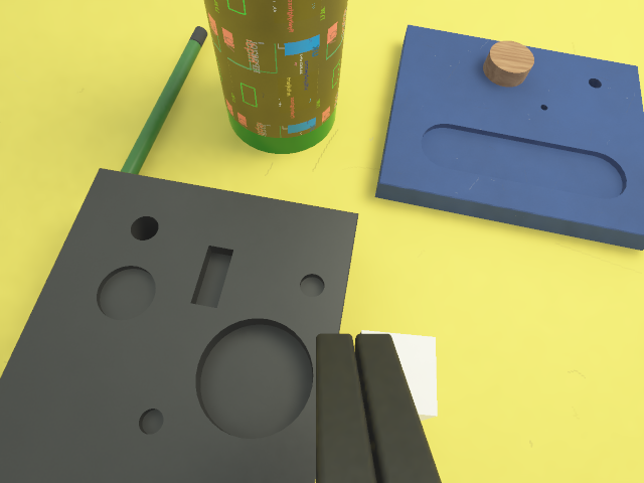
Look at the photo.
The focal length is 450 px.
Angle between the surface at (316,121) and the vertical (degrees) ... 0
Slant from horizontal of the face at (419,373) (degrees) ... 0
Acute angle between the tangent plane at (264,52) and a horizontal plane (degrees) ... 90
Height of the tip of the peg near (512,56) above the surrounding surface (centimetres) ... 1.1
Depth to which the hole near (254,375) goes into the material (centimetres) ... 0.9
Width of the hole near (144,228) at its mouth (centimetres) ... 1.2
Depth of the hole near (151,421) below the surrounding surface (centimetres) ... 0.4
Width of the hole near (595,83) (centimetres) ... 0.8
